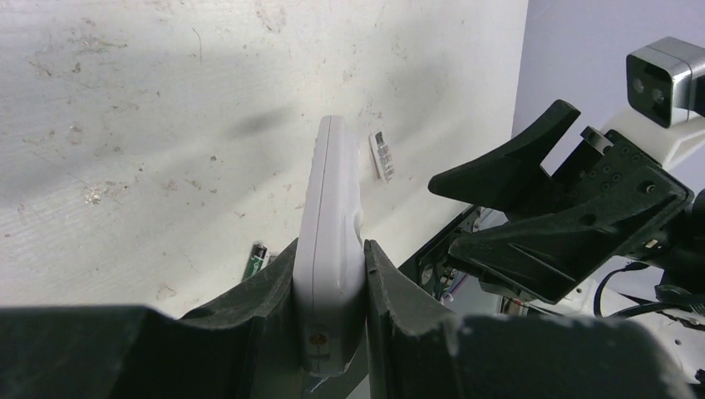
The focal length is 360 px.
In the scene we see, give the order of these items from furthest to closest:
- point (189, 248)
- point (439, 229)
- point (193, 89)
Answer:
1. point (439, 229)
2. point (189, 248)
3. point (193, 89)

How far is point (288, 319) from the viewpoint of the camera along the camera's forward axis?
9.4 centimetres

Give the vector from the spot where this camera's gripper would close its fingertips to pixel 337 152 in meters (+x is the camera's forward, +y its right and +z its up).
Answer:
(0.007, -0.001, 0.039)

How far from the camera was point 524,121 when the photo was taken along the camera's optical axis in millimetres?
710

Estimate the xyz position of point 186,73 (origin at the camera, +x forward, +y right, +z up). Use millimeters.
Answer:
(212, -97, 77)

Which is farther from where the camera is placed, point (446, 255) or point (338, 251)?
point (446, 255)

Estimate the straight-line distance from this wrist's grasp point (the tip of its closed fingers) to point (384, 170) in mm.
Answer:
240

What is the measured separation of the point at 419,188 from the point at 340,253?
1.208 feet

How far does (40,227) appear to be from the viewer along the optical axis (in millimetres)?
179

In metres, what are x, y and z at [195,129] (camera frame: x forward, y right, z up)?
(0.225, -0.097, 0.047)

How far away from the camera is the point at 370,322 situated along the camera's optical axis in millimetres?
96

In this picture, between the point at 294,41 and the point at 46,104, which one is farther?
the point at 294,41

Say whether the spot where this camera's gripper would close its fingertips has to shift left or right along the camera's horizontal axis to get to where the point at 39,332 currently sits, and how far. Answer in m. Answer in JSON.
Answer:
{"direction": "left", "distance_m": 0.023}

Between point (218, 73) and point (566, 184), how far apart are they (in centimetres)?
26.4

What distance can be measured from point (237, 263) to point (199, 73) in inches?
5.47

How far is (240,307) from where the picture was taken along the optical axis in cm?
7.7

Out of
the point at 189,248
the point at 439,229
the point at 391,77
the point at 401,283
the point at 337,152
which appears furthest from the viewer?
the point at 439,229

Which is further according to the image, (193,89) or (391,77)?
(391,77)

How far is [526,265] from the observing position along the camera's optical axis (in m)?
0.235

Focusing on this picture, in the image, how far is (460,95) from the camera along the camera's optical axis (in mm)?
475

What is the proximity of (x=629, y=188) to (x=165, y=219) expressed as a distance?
27.6 centimetres

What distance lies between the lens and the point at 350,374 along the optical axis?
0.450m

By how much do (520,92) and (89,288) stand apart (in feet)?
2.417

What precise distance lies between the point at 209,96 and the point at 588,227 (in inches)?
9.45

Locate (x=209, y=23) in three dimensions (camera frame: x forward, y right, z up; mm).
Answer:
(214, -85, 108)

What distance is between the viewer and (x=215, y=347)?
0.153ft

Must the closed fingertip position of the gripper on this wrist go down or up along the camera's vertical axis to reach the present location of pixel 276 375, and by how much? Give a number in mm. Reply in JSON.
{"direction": "down", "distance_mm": 22}
